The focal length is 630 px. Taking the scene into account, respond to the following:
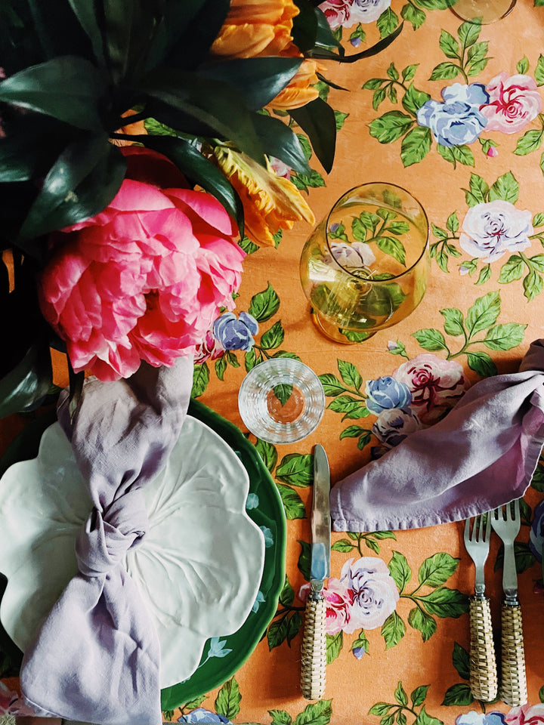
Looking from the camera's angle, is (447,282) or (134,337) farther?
(447,282)

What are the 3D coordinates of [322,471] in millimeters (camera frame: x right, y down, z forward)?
(51, 111, 639)

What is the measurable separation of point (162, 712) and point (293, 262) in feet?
1.55

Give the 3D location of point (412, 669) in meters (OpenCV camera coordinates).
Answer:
(0.14, 0.31, 0.64)

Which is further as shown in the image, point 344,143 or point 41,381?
point 344,143

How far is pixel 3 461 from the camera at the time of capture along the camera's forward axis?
0.61 metres

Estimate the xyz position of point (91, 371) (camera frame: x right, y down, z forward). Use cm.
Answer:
(-9, 0, 31)

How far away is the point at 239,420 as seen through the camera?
646 mm

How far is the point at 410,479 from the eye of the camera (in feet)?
2.07

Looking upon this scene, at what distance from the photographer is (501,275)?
2.23 feet

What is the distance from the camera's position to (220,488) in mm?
605

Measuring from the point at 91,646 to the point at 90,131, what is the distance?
477 mm

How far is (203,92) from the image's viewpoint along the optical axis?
8.7 inches

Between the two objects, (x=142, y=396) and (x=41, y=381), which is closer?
(x=41, y=381)

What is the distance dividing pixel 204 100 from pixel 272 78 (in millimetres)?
35

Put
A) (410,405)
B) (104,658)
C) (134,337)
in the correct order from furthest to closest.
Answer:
(410,405), (104,658), (134,337)

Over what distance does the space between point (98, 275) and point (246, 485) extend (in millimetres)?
383

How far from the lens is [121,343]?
280mm

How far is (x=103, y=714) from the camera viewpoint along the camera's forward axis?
0.56 metres

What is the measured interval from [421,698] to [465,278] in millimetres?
437

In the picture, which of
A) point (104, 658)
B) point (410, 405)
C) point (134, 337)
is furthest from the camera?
point (410, 405)

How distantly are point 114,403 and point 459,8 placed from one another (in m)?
0.58

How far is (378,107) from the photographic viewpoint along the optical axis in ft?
2.25
